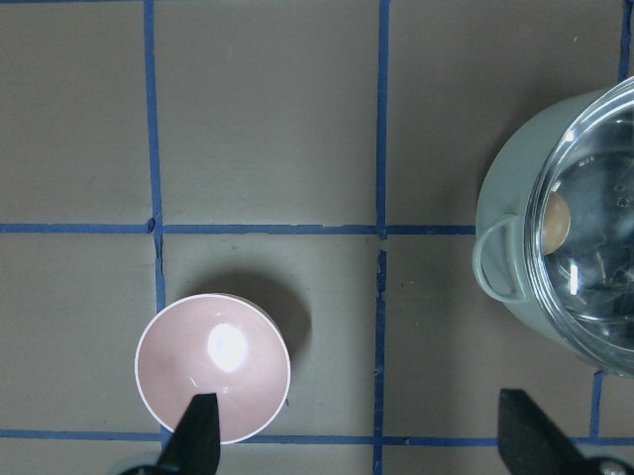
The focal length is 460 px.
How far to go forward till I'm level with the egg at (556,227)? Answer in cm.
Around 26 cm forward.
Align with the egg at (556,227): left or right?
Right, that's it.
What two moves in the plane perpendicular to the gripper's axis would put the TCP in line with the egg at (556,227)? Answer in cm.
It's 20 cm right and 4 cm up.
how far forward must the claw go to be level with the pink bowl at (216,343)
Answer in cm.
Approximately 33 cm.
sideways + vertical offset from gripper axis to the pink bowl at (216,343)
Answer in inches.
It's 5 in left and 4 in down.
